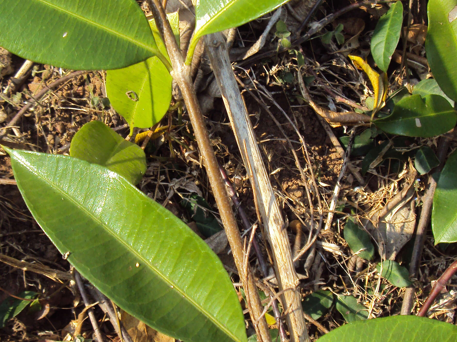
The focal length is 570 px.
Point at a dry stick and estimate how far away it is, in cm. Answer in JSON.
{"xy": [423, 229], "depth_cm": 31.6}
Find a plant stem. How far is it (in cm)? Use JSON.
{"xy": [200, 135], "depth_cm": 25.1}
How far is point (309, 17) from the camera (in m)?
0.326
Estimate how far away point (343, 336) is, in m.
0.227
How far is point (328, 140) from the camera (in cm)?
33.2
